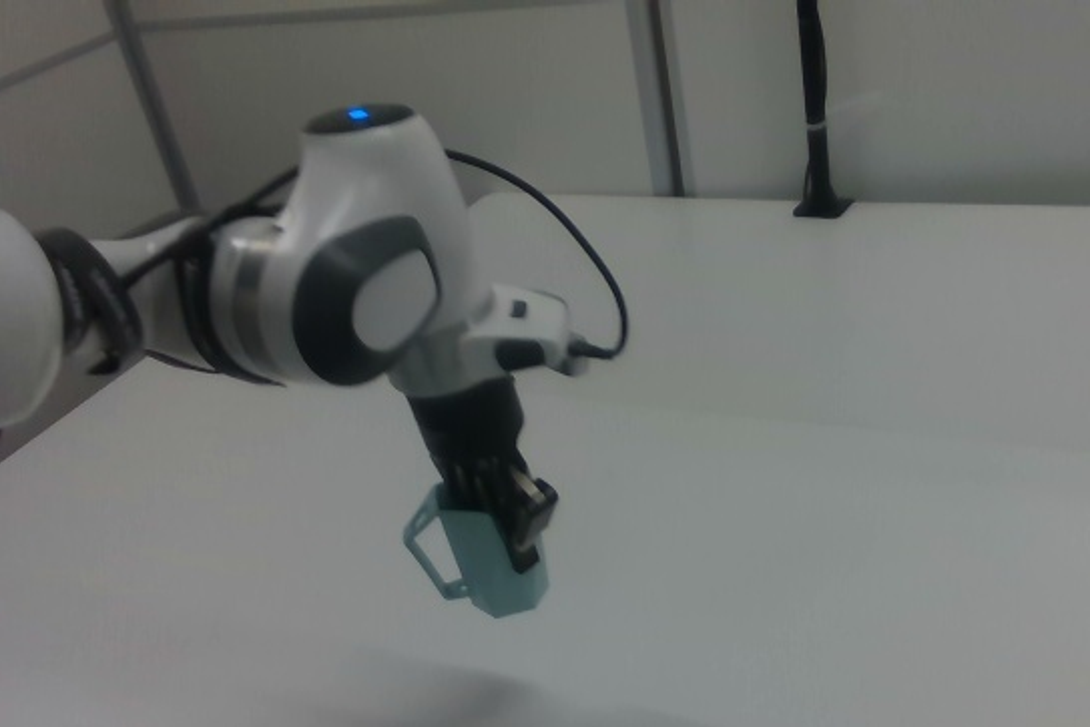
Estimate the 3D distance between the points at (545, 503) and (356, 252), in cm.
24.5
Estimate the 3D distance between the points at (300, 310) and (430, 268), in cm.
9.0
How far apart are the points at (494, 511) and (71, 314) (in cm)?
32.5
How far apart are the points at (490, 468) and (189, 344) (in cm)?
22.6
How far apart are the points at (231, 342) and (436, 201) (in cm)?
14.8
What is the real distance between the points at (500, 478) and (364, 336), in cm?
19.7
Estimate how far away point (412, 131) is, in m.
0.724
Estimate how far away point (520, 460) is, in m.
0.860
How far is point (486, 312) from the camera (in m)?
0.796
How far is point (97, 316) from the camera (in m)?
0.678
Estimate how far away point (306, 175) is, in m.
0.711
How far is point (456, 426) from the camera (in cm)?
82.7
